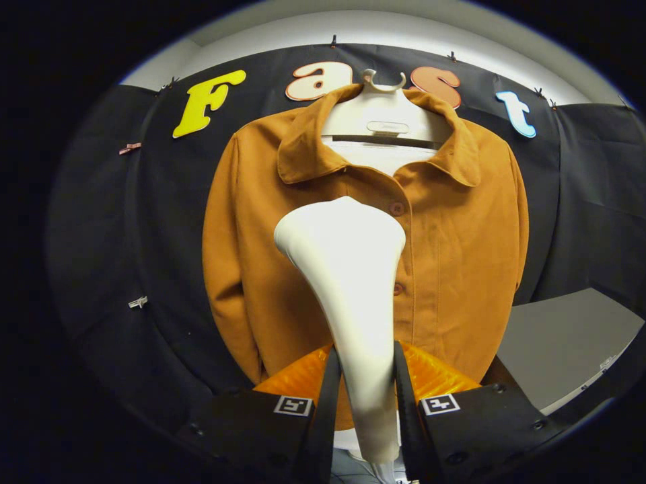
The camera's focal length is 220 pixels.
camera distance the orange-brown buttoned jacket at (457,255) minus pixel (348,243) (m): 0.09
est. distance pixel (348,243) to the orange-brown buttoned jacket at (457,255) (m): 0.16
range the white garment steamer at (349,282) to pixel (249,164) (m): 0.19
farther of pixel (424,397) and pixel (406,327): pixel (406,327)
the white garment steamer at (349,282) camera distance (m): 0.12
range pixel (406,327) to pixel (511,240) (m): 0.19
camera range to pixel (249,164) (m): 0.22
